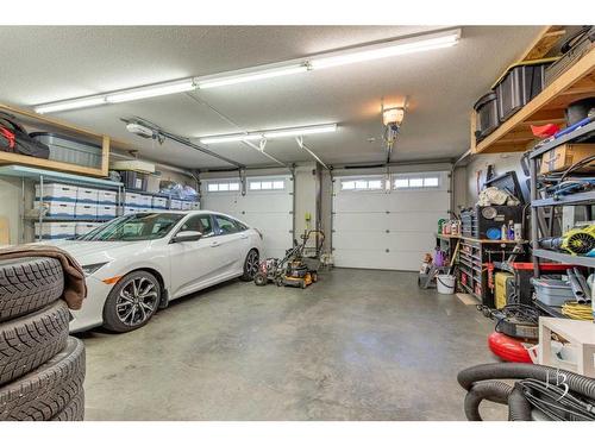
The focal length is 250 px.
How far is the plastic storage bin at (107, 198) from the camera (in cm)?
467.0
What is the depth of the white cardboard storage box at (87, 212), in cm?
428.1
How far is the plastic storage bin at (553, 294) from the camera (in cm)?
194.9
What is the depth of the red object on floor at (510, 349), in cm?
198.5
